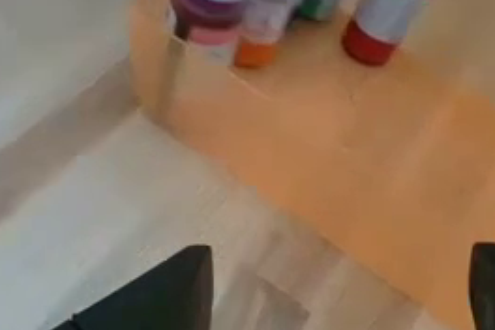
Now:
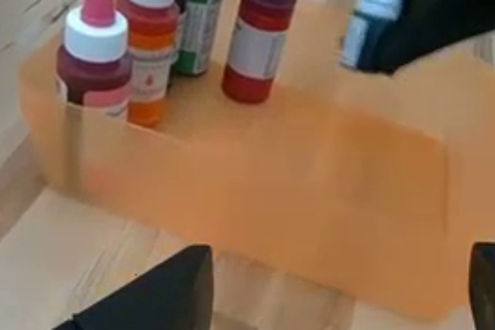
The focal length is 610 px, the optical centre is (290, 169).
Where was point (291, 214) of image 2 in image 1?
[375, 207]
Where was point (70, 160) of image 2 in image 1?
[165, 90]
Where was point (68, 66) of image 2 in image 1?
out of view
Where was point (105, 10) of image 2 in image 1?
out of view
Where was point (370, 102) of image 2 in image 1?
out of view
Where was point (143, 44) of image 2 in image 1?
out of view
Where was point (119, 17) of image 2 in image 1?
out of view
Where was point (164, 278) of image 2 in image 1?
on the gripper
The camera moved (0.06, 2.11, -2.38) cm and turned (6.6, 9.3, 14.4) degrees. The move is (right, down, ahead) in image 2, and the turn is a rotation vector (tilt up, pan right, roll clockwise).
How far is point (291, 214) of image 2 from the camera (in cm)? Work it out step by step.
Same point in image 1: (375, 207)
Lens distortion: small
With the camera's turn undone = (375, 207) rotated by (-6.6, -9.3, -14.4) degrees = (292, 267)
Shift in y = 267 - 214 = 53 px
Pixels from centre = 267 - 169 = 98 px
Depth = (focal length * move down - pixels from centre * move ahead) / shift = (610 * 2.11 - 98 * (-2.38)) / 53 = (1287.1 - (-233.24)) / 53 = 1520.34 / 53 = 28.7 cm
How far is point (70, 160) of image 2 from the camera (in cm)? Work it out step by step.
Same point in image 1: (165, 90)
Lens distortion: small
With the camera's turn undone = (165, 90) rotated by (-6.6, -9.3, -14.4) degrees = (51, 206)
Shift in y = 206 - 160 = 46 px
Pixels from centre = 206 - 169 = 37 px
Depth = (focal length * move down - pixels from centre * move ahead) / shift = (610 * 2.11 - 37 * (-2.38)) / 46 = (1287.1 - (-88.06)) / 46 = 1375.16 / 46 = 29.9 cm
